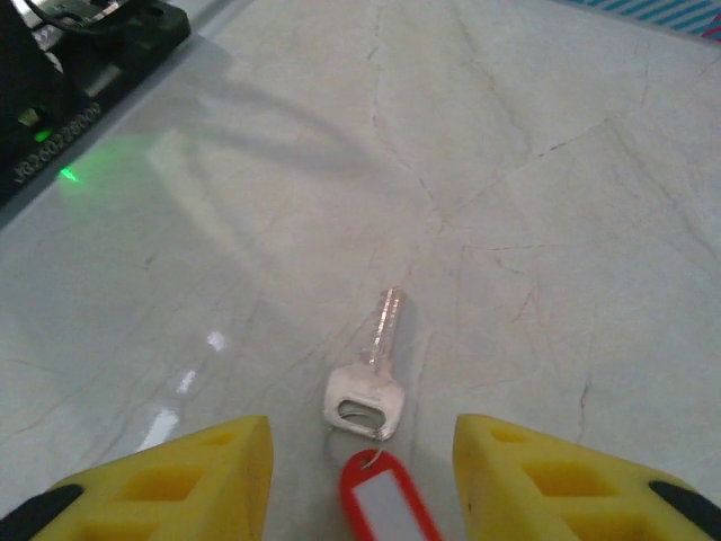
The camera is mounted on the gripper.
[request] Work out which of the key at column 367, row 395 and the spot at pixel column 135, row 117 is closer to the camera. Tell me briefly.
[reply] Closer: the key at column 367, row 395
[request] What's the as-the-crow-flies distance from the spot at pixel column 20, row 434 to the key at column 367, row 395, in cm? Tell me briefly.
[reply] Roughly 10.2 cm.
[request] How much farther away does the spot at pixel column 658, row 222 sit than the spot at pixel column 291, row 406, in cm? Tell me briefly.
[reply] 4.5 cm.
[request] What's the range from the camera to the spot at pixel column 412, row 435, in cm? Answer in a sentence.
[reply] It's 13.4 cm away.
